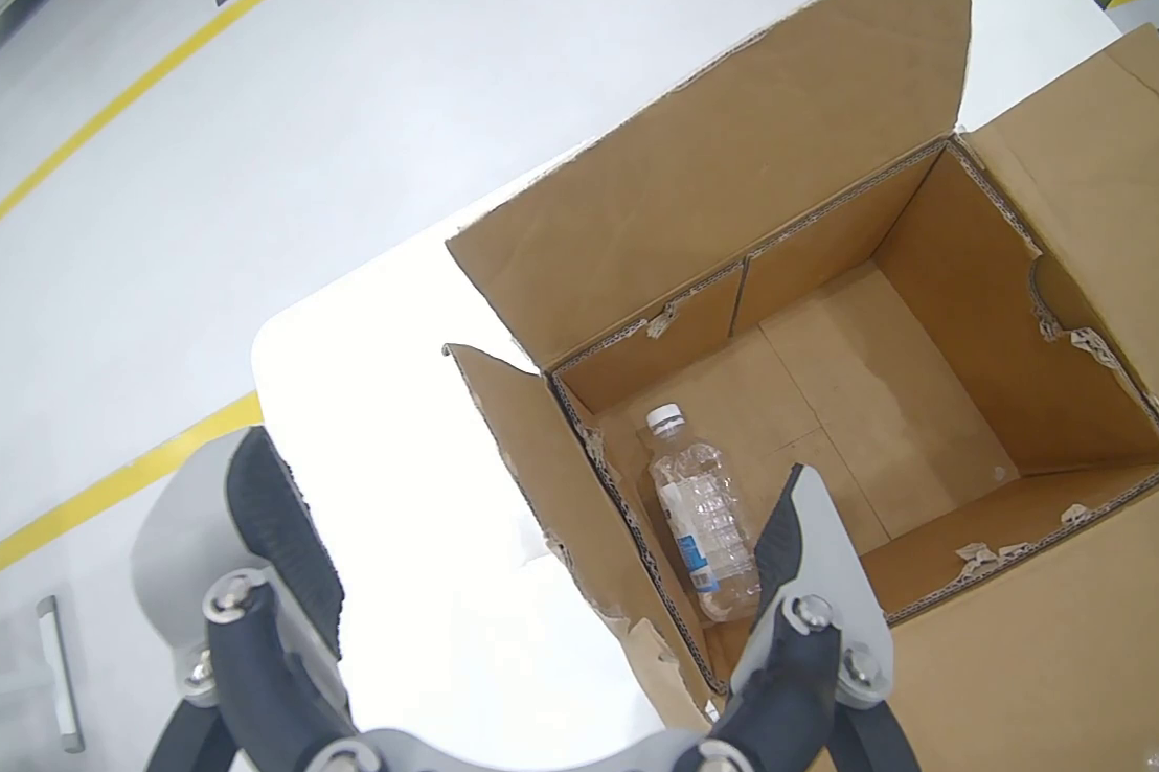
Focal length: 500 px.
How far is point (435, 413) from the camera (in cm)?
54.4
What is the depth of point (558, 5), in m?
1.288
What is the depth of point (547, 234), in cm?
26.9
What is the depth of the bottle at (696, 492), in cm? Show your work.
True span ≈ 18.5 cm
Edge pixels: (665, 405), (742, 617)
Span in pixels = √((742 − 665)² + (617 − 405)²) = 226 px
Distance = focal length × true span / span in pixels = 500 × 18.5 / 226 = 40.9 cm
